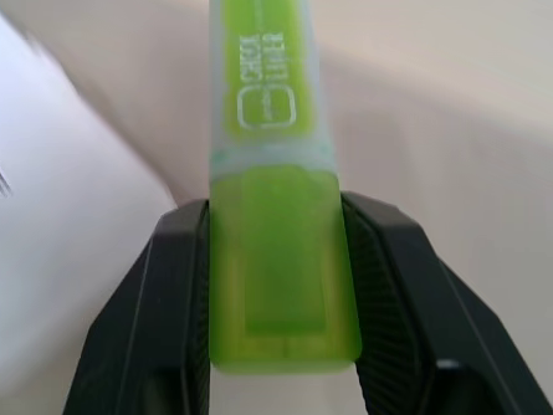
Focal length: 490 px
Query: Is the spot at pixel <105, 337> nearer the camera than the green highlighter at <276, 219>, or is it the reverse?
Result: Between the spot at pixel <105, 337> and the green highlighter at <276, 219>, the one more in the foreground is the spot at pixel <105, 337>.
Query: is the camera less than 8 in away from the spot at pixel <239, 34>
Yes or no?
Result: yes
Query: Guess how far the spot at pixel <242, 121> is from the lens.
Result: Measured from the camera, the spot at pixel <242, 121> is 9.5 cm away.
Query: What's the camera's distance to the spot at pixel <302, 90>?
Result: The spot at pixel <302, 90> lies at roughly 9.8 cm from the camera.
